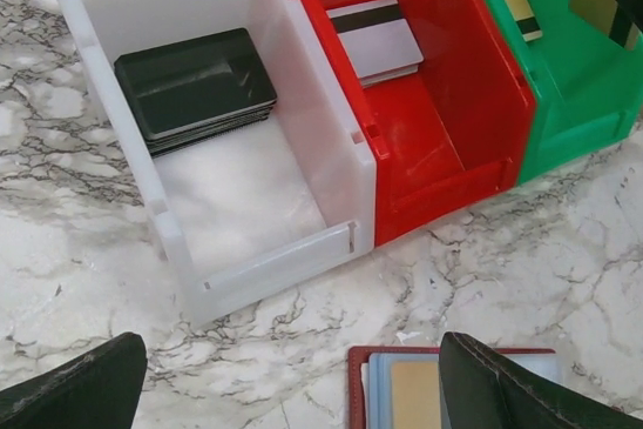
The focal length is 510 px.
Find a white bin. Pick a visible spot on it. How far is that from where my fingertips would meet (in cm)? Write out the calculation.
Where the fingertips would meet: pixel (294, 344), depth ~ 14.9 cm
White bin: pixel (257, 196), depth ~ 33.4 cm
Ahead = object depth - fingertip depth = 33.4 - 14.9 = 18.5 cm
Right of the fingertips ~ -3.3 cm
Down from the fingertips ~ -7.3 cm
Distance = sqrt(ahead**2 + right**2 + down**2) = sqrt(18.5**2 + (-3.3)**2 + (-7.3)**2) = 20.2 cm
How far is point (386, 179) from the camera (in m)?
0.287
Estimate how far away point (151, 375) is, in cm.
29.9
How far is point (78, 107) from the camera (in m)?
0.314
